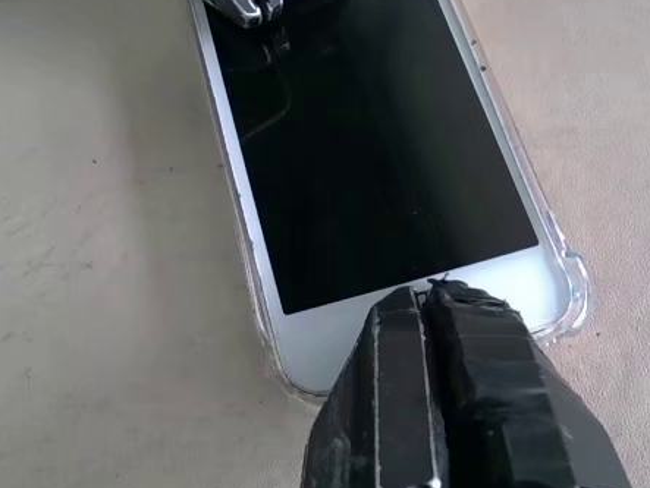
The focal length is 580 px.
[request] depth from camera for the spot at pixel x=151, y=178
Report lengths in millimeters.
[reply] About 124 millimeters from the camera.
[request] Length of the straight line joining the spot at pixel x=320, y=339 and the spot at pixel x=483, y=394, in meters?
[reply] The distance is about 0.05 meters.
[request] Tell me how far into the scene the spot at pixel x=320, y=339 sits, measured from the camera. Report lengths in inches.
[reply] 4 inches or so.
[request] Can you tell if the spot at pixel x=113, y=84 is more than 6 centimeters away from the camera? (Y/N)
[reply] Y.
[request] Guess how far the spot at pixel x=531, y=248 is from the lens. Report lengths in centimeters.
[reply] Its depth is about 10 centimeters.
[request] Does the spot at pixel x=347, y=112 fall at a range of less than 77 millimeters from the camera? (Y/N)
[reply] N.
